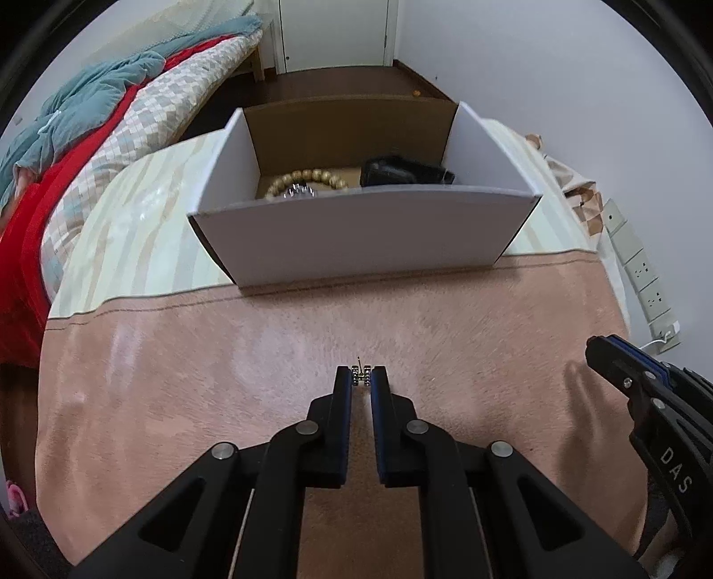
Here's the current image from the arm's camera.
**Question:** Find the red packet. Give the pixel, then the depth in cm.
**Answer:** No red packet in view, so I can't say.

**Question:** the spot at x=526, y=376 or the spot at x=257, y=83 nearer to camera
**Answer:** the spot at x=526, y=376

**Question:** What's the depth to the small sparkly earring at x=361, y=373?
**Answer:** around 14.5 centimetres

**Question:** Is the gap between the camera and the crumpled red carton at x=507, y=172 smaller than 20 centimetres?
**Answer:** I can't tell, because I don't see any crumpled red carton.

